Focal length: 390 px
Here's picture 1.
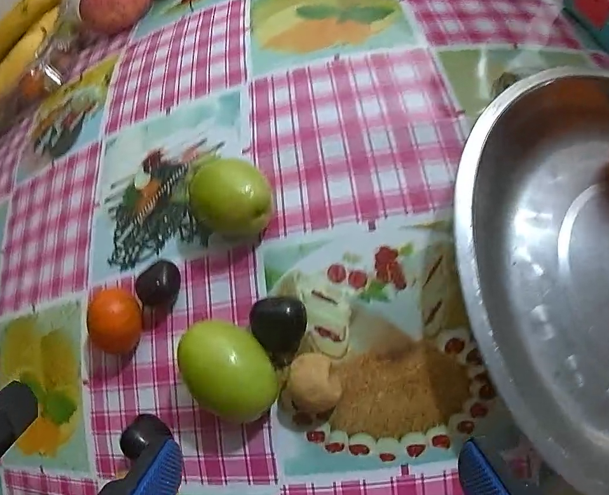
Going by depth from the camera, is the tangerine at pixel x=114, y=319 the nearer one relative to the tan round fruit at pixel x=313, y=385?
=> No.
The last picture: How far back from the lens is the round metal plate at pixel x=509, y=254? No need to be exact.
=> 17cm.
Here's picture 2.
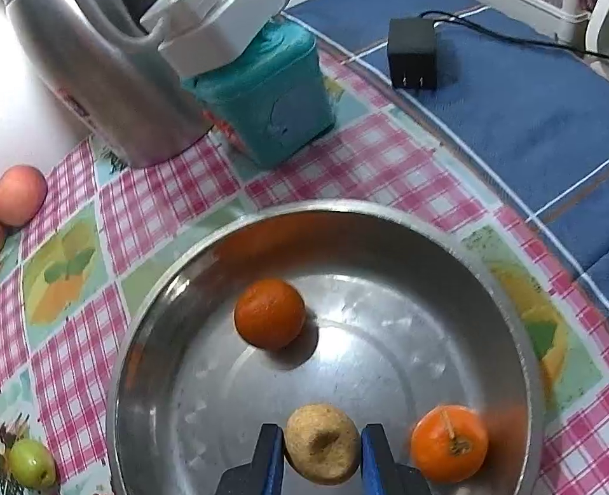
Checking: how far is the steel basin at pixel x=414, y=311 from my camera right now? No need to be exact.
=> 21cm.
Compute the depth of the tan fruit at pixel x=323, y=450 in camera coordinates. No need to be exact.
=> 11cm.
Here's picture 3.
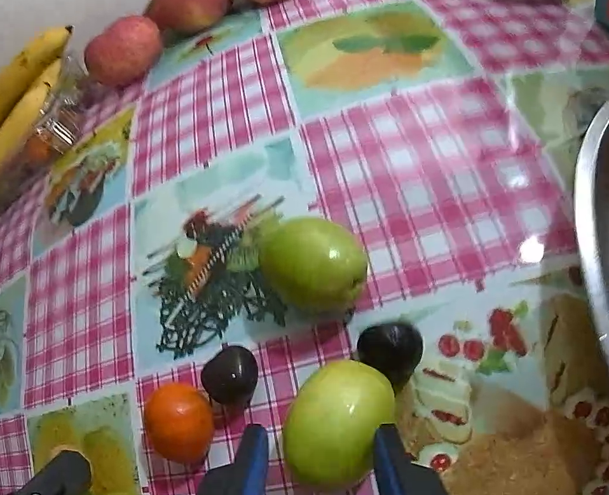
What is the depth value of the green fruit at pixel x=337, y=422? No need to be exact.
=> 11cm.
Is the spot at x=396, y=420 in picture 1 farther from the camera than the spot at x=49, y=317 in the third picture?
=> No.
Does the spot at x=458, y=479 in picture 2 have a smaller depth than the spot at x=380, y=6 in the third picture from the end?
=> Yes.
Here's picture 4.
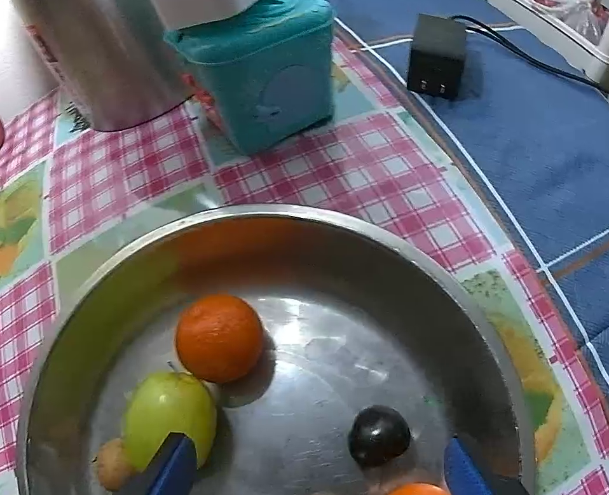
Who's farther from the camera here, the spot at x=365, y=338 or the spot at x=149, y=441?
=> The spot at x=365, y=338.
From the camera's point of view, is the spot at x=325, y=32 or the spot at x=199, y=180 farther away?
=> The spot at x=199, y=180.
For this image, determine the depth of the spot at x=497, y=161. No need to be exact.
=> 23cm.
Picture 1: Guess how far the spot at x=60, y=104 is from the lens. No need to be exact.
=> 33cm.
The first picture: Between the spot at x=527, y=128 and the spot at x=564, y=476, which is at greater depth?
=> The spot at x=527, y=128.
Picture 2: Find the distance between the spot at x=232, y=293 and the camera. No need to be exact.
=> 24cm.
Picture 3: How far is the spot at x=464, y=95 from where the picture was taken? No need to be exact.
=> 21cm.
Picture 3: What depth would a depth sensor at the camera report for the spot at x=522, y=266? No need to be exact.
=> 16cm.
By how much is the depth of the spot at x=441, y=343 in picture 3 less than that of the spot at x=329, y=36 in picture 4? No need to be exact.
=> 4cm.
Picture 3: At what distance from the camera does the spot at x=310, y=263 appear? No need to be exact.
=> 15cm.
